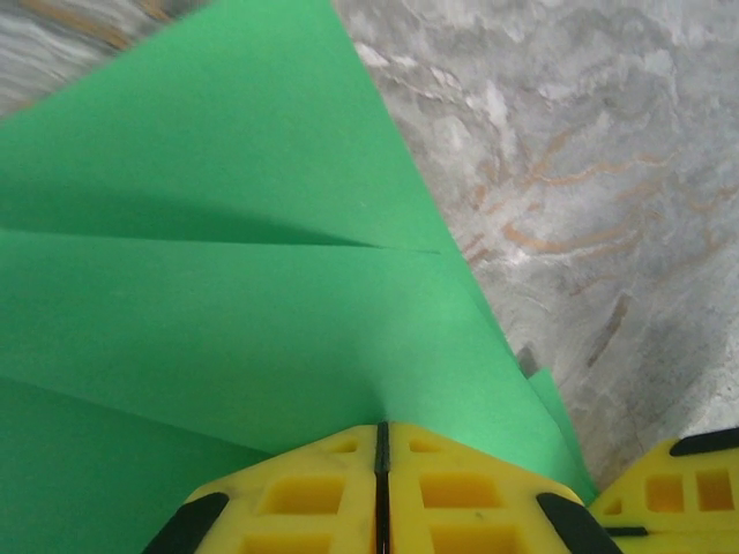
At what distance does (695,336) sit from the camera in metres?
0.150

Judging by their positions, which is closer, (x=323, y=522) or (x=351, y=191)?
(x=323, y=522)

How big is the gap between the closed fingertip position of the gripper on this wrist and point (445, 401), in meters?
0.017

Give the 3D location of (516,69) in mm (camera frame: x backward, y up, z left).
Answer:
(-100, 46, -31)

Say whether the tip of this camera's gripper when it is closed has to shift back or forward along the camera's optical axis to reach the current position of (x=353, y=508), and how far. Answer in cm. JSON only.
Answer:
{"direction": "back", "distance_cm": 3.3}

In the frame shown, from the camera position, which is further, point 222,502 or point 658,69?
point 658,69

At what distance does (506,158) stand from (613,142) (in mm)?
38

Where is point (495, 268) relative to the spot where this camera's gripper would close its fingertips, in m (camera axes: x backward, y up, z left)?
(-0.012, 0.037, -0.027)

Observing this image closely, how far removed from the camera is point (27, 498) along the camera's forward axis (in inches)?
2.48

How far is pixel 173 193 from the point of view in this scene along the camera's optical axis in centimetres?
6.7

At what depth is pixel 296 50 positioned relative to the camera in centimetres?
7.6

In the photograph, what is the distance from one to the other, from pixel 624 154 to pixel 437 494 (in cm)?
10.1

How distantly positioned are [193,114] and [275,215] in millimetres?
19

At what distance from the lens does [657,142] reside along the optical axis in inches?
4.99

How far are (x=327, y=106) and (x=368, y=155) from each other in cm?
1.1

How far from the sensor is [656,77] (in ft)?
0.404

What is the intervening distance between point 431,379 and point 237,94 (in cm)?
6.5

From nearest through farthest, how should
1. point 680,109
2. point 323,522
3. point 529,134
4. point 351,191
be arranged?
point 323,522 → point 351,191 → point 529,134 → point 680,109

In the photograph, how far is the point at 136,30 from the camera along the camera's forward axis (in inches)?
2.60

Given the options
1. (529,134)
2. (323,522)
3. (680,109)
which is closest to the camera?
(323,522)

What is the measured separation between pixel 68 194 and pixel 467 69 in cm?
7.6

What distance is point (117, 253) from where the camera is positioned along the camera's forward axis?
0.210ft

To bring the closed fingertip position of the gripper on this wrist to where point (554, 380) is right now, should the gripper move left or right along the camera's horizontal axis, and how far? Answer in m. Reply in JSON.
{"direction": "right", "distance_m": 0.046}

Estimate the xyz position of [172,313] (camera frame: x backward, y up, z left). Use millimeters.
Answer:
(-67, -5, 30)

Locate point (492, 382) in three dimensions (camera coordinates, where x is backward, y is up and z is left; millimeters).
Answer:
(-104, -24, -27)

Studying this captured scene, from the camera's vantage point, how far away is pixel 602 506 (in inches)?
5.00

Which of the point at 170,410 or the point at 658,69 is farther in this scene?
the point at 658,69
